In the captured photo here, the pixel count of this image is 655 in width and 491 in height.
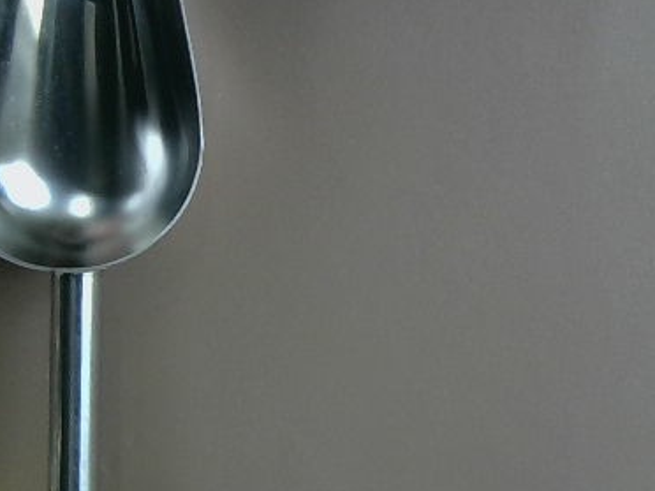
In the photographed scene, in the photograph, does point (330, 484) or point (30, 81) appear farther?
point (330, 484)

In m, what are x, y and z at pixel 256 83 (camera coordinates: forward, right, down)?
(0.350, -0.030, -0.069)

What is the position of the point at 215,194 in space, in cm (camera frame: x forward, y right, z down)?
(35.6, -4.8, -2.2)

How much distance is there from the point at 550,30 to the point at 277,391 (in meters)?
0.201

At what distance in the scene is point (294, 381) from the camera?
0.370 m

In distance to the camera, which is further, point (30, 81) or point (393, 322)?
point (393, 322)

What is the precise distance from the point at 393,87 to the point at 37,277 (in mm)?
175

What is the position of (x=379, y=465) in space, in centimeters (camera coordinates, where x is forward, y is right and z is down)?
(37.8, 2.4, 10.2)

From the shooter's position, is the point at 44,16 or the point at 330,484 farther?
the point at 330,484

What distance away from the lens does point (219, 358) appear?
0.367m

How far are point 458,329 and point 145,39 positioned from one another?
184mm

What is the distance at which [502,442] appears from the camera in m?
0.379

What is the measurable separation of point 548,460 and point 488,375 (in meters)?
0.051

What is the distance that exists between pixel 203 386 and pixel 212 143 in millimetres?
109

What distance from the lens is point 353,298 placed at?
366mm

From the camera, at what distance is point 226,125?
0.352 meters

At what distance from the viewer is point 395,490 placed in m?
0.380

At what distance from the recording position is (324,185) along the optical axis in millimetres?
358

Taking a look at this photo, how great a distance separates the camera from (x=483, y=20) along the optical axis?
1.148ft

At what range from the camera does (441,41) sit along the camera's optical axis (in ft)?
1.150
